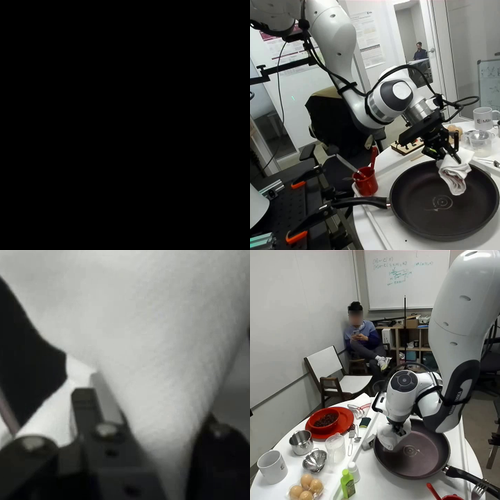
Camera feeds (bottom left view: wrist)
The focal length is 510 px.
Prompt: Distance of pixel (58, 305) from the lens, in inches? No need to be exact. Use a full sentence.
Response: Seen from the camera, pixel (58, 305) lies at a depth of 6 inches.

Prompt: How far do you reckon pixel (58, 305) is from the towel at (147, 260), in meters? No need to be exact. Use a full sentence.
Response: The distance of pixel (58, 305) from the towel at (147, 260) is about 0.03 meters.

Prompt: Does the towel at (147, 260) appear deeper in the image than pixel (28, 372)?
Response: No

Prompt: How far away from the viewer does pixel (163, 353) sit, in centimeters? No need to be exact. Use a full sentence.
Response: Seen from the camera, pixel (163, 353) lies at a depth of 13 centimeters.

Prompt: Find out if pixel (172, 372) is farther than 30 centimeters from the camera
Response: No

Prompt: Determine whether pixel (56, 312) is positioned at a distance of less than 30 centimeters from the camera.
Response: Yes

